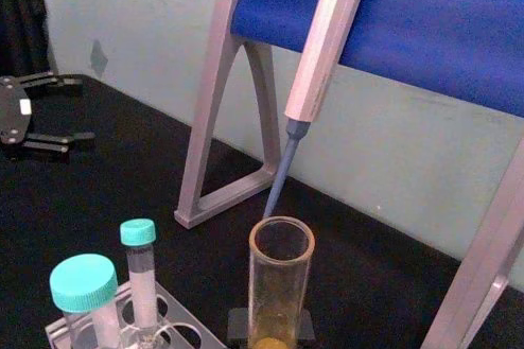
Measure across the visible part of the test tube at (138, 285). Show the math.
True size ≈ 8.2 cm
Edge pixels: (137, 219), (140, 346)
Size in pixels = √((140 − 137)² + (346 − 219)²) = 127 px
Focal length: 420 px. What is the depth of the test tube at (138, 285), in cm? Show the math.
Distance from the camera = focal length × true size / size in pixels = 420 × 8.2 / 127 = 27.1 cm
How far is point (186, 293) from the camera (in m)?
0.38
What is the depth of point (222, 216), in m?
0.48
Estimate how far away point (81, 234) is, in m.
0.44
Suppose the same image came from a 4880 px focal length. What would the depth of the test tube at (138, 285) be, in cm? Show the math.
Distance from the camera = focal length × true size / size in pixels = 4880 × 8.2 / 127 = 315.1 cm
